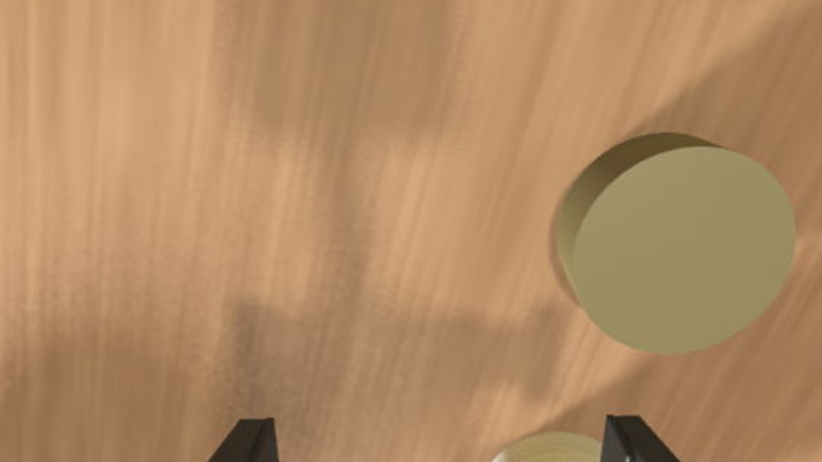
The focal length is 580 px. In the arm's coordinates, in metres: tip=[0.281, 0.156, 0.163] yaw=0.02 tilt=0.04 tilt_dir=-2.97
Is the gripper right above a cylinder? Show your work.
Cylinder: at (675, 242)
Where the gripper would land: (443, 314)
Gap right in the picture ≈ 0.062 m
Gap up in the picture ≈ 0.035 m
Picture right, in the arm's axes = (cos(yaw), sin(yaw)) = (cos(0.02), sin(0.02)) = (1.000, 0.020)
Picture up, in the arm's axes = (-sin(yaw), cos(yaw)) = (-0.020, 1.000)
Move = gap right * picture right + gap up * picture up = 0.062 * (1.000, 0.020) + 0.035 * (-0.020, 1.000) = (0.061, 0.036) m
Goal = tip + move = (0.281, 0.156) + (0.061, 0.036) = (0.342, 0.192) m
Length of the move = sqrt(0.061^2 + 0.036^2) = 0.071 m
Lined up (within 0.02 m)? 0.071 >= 0.02, so no
